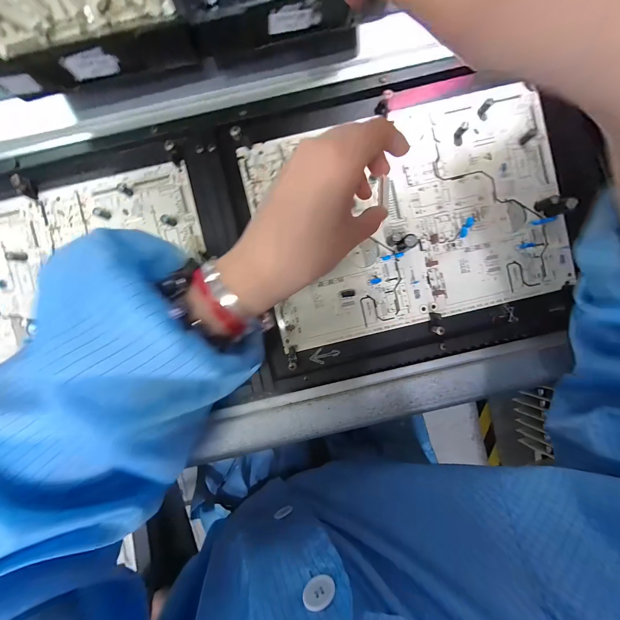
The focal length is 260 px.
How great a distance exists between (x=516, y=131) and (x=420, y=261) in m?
0.150

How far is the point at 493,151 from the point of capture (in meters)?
0.248

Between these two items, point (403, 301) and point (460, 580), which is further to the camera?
point (403, 301)

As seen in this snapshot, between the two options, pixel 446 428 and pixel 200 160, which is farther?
pixel 446 428

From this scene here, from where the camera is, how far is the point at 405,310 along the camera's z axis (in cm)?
25.3

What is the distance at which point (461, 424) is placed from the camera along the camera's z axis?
3.341 ft

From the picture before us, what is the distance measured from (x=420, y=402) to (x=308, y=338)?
0.120m

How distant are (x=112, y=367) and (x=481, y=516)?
0.258 m

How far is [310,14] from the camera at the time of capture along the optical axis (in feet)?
0.635

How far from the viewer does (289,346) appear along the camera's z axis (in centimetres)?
25.3

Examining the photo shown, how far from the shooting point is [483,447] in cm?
106.5

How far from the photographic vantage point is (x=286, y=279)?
0.473 ft

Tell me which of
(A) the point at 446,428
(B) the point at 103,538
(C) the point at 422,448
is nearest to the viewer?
(B) the point at 103,538

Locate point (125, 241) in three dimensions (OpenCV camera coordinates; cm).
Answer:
(-9.8, -3.6, 14.0)

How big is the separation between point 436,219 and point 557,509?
23.3cm

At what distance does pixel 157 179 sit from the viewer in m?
0.247

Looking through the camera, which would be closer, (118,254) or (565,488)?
(118,254)

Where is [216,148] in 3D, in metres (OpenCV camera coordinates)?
(-0.083, -0.144, 0.235)

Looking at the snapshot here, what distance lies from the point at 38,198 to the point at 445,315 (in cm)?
39.8

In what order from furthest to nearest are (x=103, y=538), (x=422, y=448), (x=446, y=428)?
(x=446, y=428), (x=422, y=448), (x=103, y=538)

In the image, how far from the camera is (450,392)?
9.57 inches

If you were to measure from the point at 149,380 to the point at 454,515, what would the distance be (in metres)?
0.235

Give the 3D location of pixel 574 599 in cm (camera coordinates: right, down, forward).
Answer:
(14.4, 15.8, 14.4)
